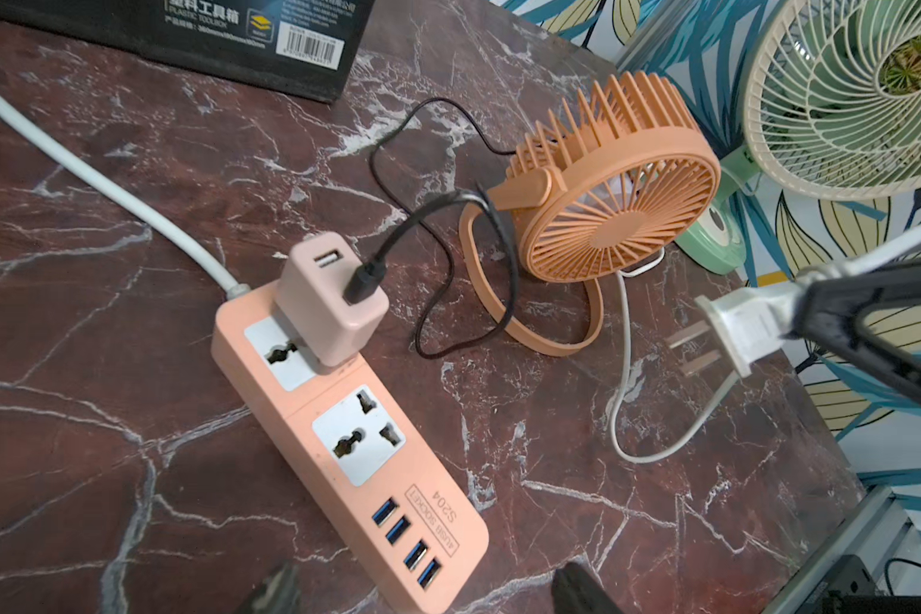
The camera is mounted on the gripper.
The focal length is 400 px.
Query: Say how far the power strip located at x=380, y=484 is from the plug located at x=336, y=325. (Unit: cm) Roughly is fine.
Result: 7cm
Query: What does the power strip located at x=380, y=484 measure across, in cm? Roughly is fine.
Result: 5cm
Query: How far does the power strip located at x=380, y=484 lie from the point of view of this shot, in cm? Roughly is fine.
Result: 18cm
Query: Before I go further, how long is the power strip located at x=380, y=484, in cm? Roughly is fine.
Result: 16cm
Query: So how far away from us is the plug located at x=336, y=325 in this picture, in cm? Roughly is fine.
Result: 15cm
